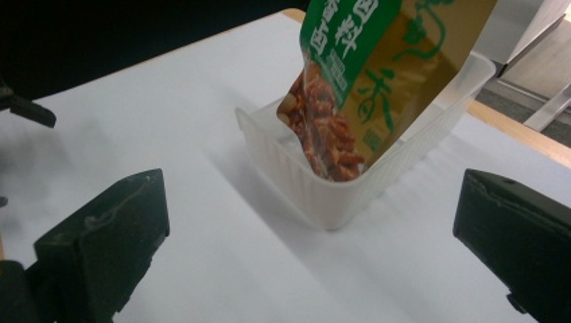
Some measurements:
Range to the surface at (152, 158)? 13.3 inches
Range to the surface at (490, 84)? 56.4 inches
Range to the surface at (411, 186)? 11.9 inches
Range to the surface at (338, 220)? 9.9 inches
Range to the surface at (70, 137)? 14.3 inches
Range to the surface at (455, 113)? 11.2 inches
